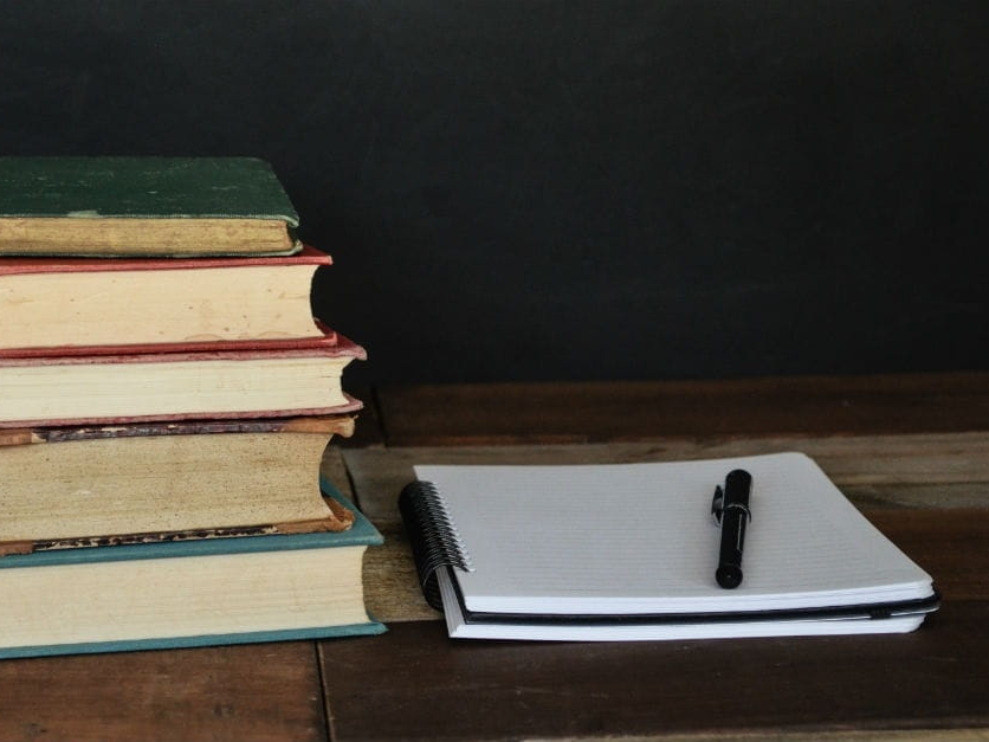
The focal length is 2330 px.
<question>how far apart the red book near (86,379) and the spiral notebook near (651,552)</question>
<answer>Approx. 19.6 centimeters.</answer>
